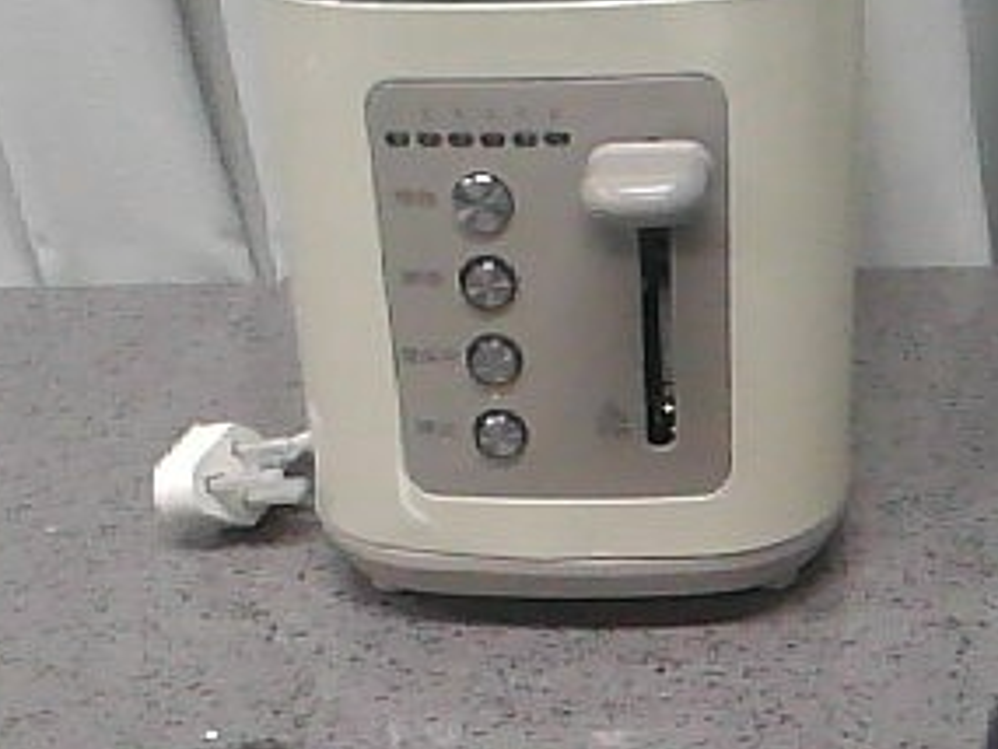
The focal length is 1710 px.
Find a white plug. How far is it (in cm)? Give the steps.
Location: (218, 474)
Endpoints: (155, 476), (285, 476)
Apparent span = 285 − 155 = 130 px
Actual span ≈ 3.7 cm
Distance from the camera = focal length × actual span ÷ apparent span = 1710 × 3.7 ÷ 130 = 48.7 cm
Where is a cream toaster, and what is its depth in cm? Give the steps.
Location: (555, 47)
Endpoints: (271, 195), (856, 195)
Apparent span = 856 − 271 = 585 px
Actual span ≈ 14.2 cm
Distance from the camera = focal length × actual span ÷ apparent span = 1710 × 14.2 ÷ 585 = 41.5 cm
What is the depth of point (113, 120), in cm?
66.2
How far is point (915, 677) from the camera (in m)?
0.44
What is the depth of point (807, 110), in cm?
39.7
